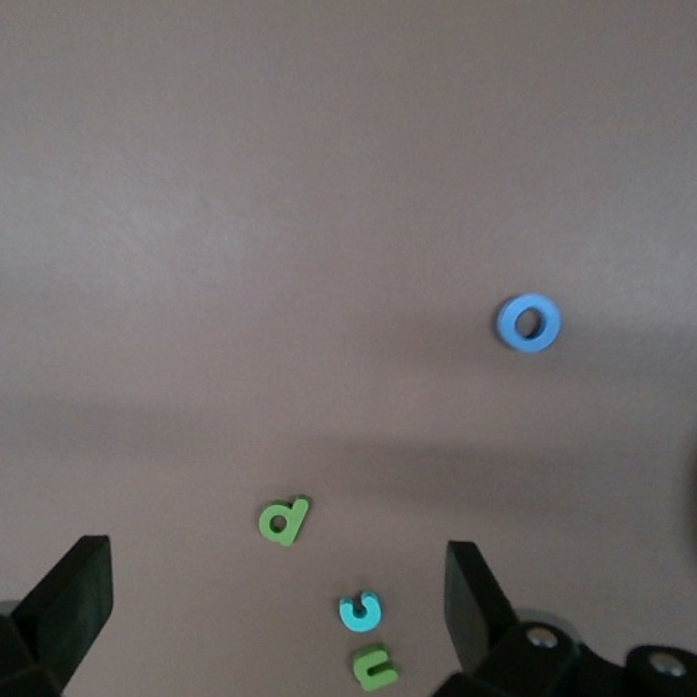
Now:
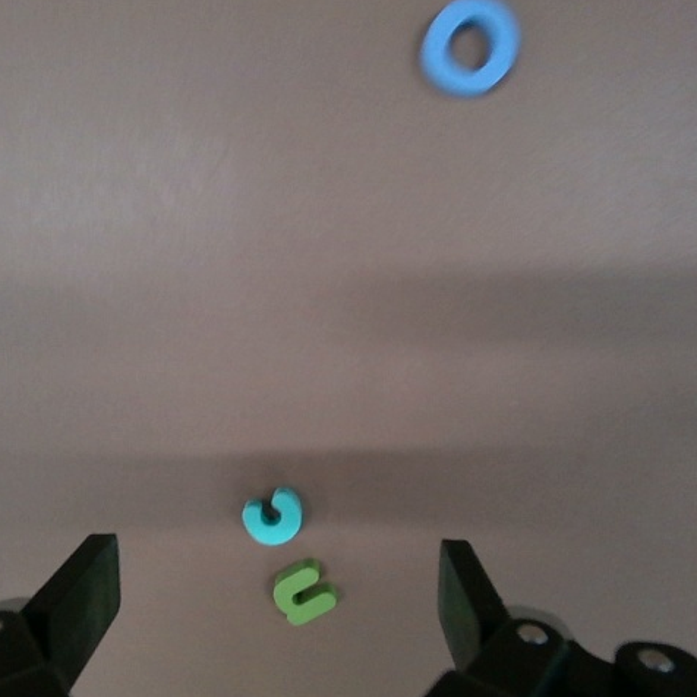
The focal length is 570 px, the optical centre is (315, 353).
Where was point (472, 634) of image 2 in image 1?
on the gripper
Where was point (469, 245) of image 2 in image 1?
[515, 443]
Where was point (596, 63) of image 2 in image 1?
[608, 339]
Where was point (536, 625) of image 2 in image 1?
on the gripper
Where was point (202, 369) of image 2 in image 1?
[324, 505]
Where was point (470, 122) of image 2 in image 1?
[524, 366]
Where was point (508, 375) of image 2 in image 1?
[533, 531]
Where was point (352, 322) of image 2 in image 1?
[431, 485]
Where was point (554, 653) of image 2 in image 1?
on the gripper
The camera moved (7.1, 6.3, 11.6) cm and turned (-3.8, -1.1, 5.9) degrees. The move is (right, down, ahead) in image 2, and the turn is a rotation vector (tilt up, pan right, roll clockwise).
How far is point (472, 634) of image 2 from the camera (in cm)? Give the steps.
Match in image 1: it moves with the camera, so can't triangulate
Depth by eye ≈ 12.1 cm
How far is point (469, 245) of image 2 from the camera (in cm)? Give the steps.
Match in image 1: (515, 443)
Lens distortion: small
Without the rotation = (515, 443) rotated by (3.8, 1.1, -5.9) degrees = (532, 384)
Shift in y = 384 - 245 = 139 px
Pixels from centre = 384 - 353 = 31 px
Depth = (focal length · move down - pixels from centre · move ahead) / shift = (570 · 6.3 - 31 · 11.6) / 139 = (3591 - 359.6) / 139 = 3231.4 / 139 = 23.2 cm
